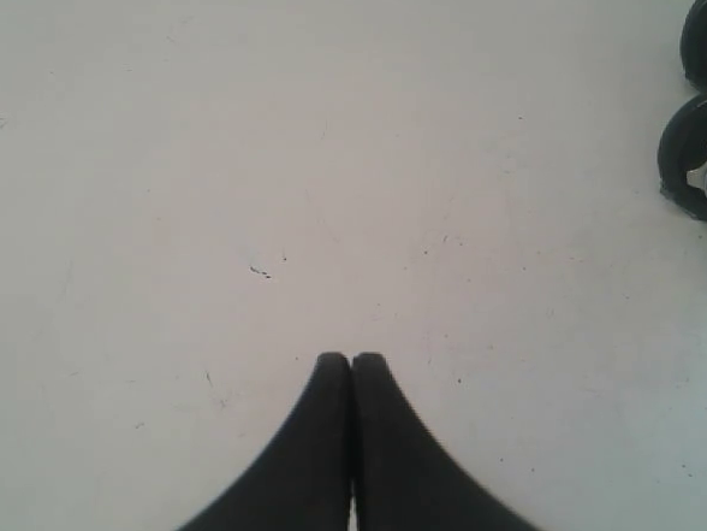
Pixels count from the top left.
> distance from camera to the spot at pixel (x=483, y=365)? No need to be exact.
About 28 cm.
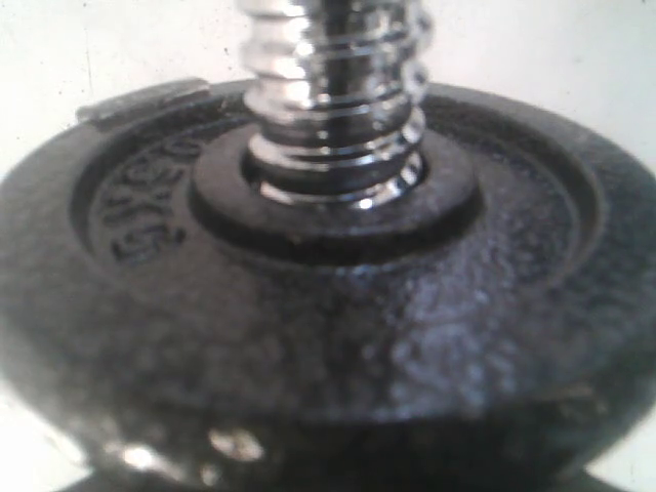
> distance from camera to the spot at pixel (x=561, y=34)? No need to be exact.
About 18 cm.
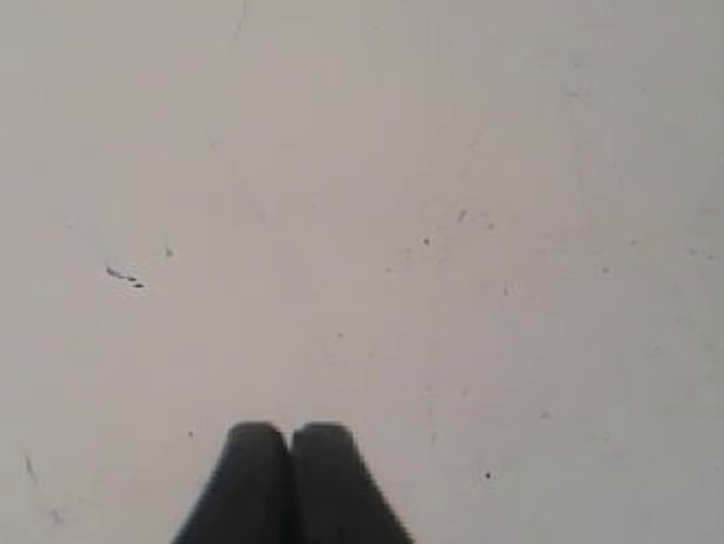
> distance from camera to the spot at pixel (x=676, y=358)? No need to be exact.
About 30 cm.
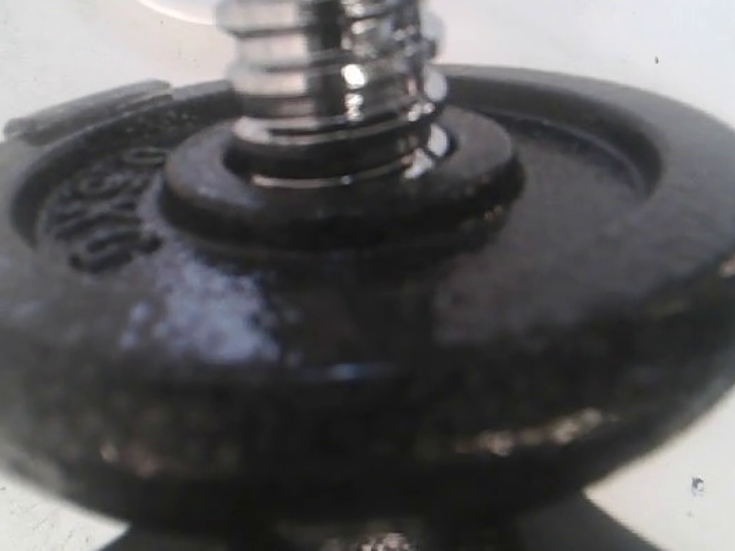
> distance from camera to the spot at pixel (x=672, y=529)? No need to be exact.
About 22 cm.
